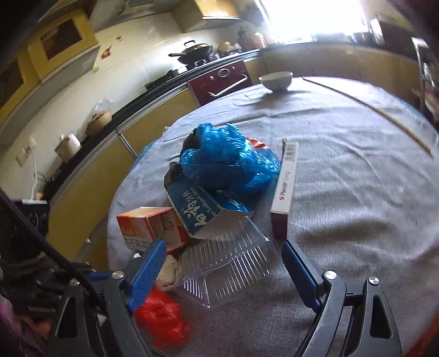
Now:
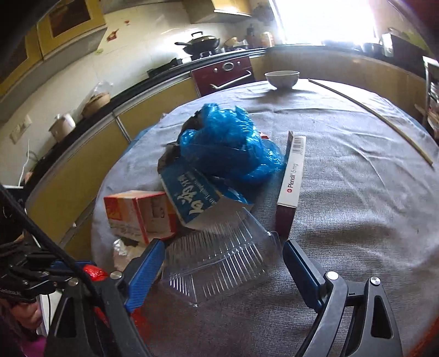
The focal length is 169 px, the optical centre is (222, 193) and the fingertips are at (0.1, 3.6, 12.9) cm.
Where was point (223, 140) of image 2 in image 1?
[218, 158]
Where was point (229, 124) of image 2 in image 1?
[222, 143]
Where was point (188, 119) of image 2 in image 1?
[188, 136]
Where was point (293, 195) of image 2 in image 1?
[285, 203]
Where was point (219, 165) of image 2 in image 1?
[217, 181]
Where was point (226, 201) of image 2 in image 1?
[226, 213]
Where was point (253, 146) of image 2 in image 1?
[246, 160]
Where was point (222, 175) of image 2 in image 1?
[222, 188]
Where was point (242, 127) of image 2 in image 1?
[234, 144]
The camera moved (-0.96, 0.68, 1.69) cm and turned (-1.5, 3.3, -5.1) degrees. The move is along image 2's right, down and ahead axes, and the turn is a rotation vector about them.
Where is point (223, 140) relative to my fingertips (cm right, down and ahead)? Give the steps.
Same point in image 1: (218, 158)
Lens distortion: too large to triangulate
Depth ≈ 12.8 cm
Right of the camera ≈ 0.1 cm
Down from the camera ≈ -4.2 cm
Offset = (right, down, depth) − fingertips = (0.1, -4.2, 12.8) − (0.1, 3.6, 12.9) = (0.0, -7.8, -0.1) cm
Would closing now pinch that exact spot? no
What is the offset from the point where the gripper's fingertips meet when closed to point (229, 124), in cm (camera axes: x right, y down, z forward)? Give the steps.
Same point in image 1: (222, 143)
Lens distortion: too large to triangulate
Depth ≈ 12.7 cm
Right of the camera ≈ 0.6 cm
Down from the camera ≈ -5.5 cm
Offset = (right, down, depth) − fingertips = (0.6, -5.5, 12.7) − (0.1, 3.6, 12.9) = (0.5, -9.1, -0.2) cm
Would closing now pinch that exact spot? no
